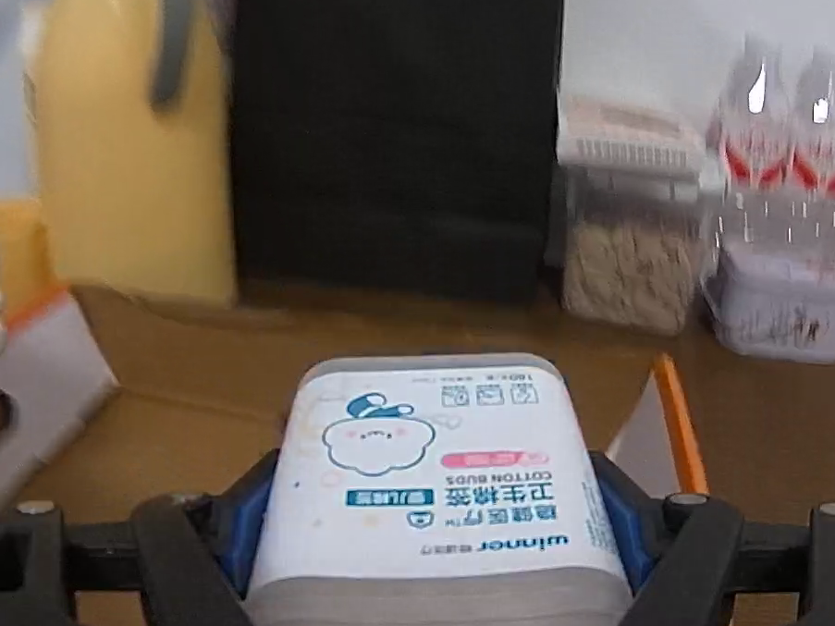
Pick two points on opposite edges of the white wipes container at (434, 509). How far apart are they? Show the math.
Actual size ≈ 5.2 cm
Edge pixels: (266, 515), (605, 512)
Size in the image = √((605 - 266)² + (515 - 512)²) = 339 px
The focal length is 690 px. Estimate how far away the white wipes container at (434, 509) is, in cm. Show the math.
Depth = focal length · actual size / size in the image = 690 · 5.2 / 339 = 10.6 cm
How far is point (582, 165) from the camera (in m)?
0.432
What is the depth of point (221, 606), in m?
0.066
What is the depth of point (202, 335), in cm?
35.4
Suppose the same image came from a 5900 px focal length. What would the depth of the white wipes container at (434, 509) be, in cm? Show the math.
Depth = focal length · actual size / size in the image = 5900 · 5.2 / 339 = 90.5 cm
